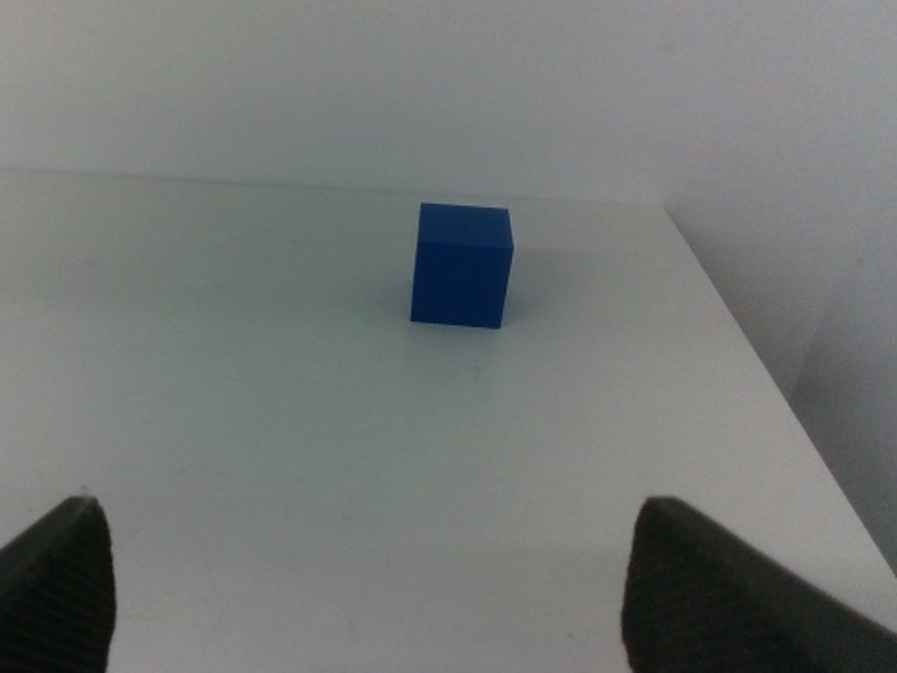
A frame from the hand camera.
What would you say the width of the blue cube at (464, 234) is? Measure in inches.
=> About 1.9 inches.
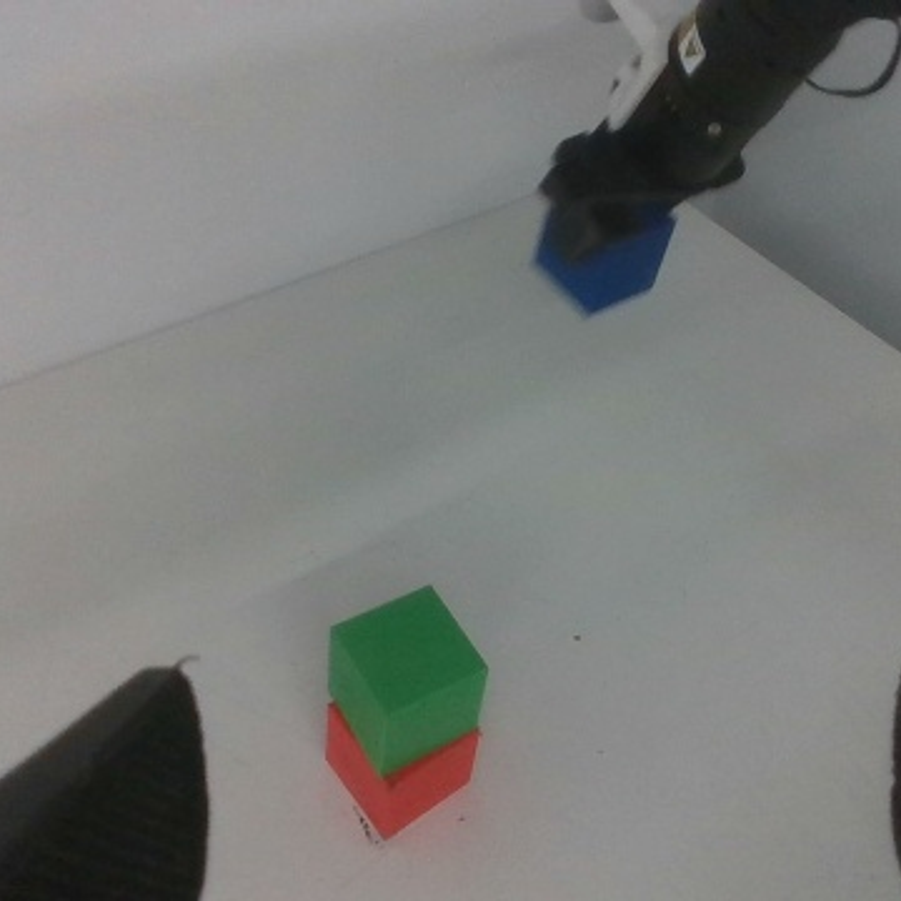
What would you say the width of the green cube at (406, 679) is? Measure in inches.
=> About 2.6 inches.
